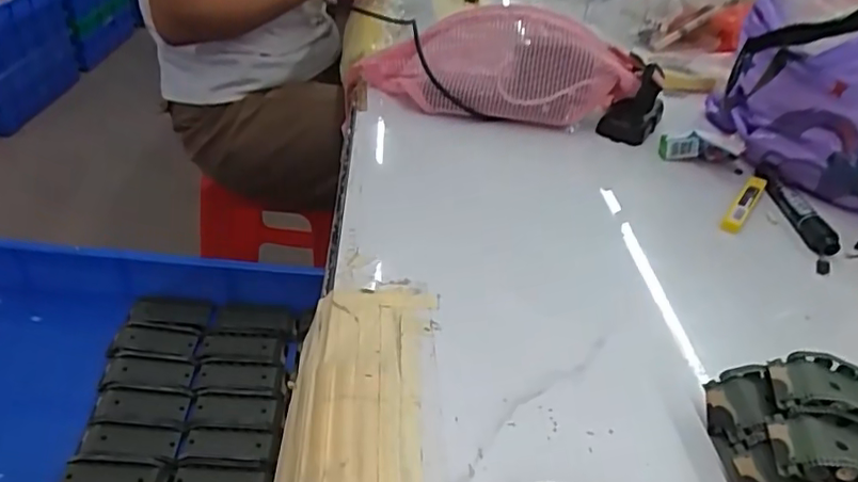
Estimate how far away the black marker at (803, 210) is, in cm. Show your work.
Edge pixels: (759, 164), (834, 255)
Actual size parallel to the image plane: about 10.7 cm
Size in pixels = sqrt((834 - 759)^2 + (255 - 164)^2) = 118 px
Focal length: about 610 px
Distance from the camera = focal length * actual size / size in pixels = 610 * 10.7 / 118 = 55.3 cm
